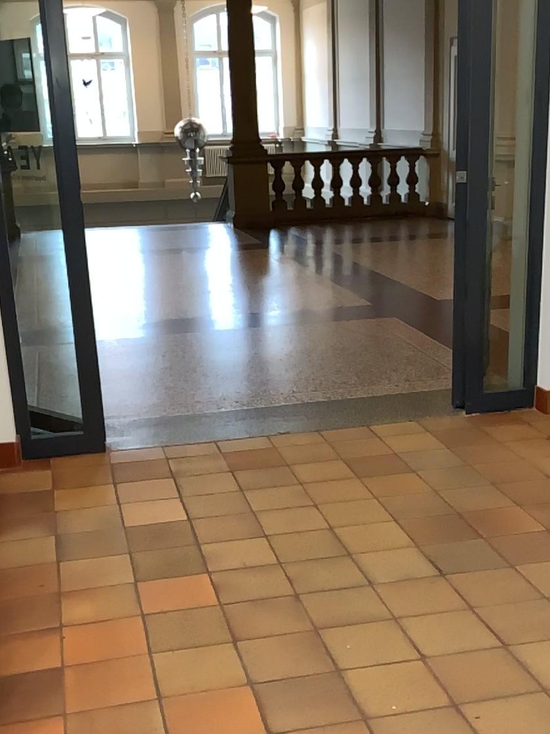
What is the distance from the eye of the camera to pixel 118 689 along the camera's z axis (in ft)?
9.29

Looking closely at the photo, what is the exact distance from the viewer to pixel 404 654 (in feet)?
9.73

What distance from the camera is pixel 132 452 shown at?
471cm

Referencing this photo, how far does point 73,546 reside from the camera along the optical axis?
378cm

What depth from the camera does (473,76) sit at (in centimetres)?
487

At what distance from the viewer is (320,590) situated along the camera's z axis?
3388mm

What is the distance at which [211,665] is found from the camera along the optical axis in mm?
2942

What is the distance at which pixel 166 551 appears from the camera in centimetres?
372
